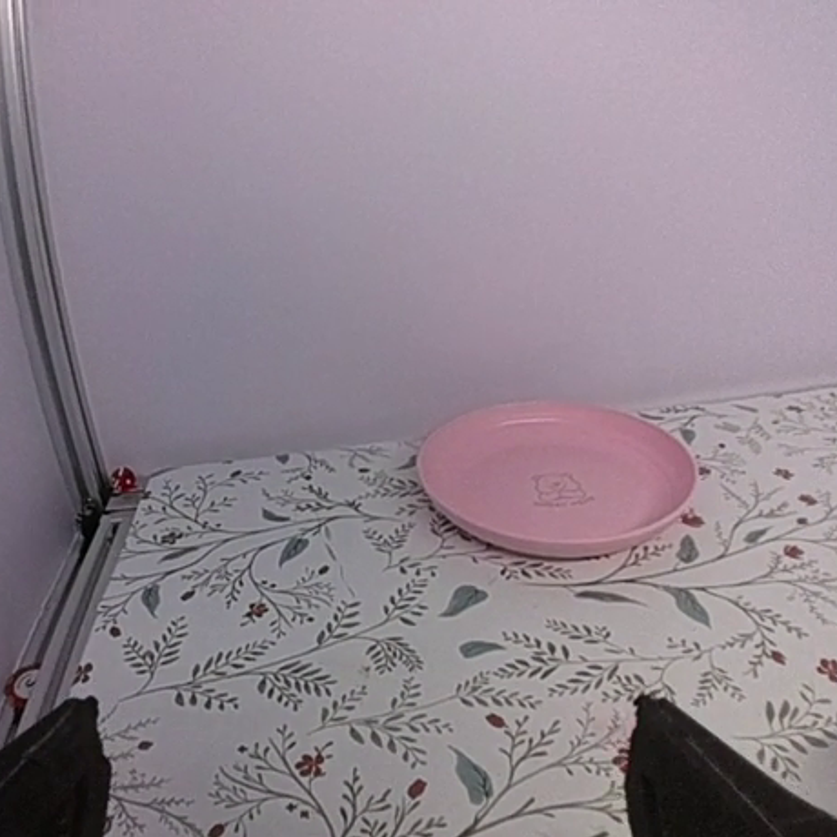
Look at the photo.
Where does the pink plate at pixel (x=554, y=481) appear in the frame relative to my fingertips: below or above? Above
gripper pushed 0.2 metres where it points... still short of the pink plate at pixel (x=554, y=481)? Yes
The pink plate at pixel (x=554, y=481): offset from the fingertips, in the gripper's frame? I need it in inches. right: 5.3, down: 5.2, forward: 12.2
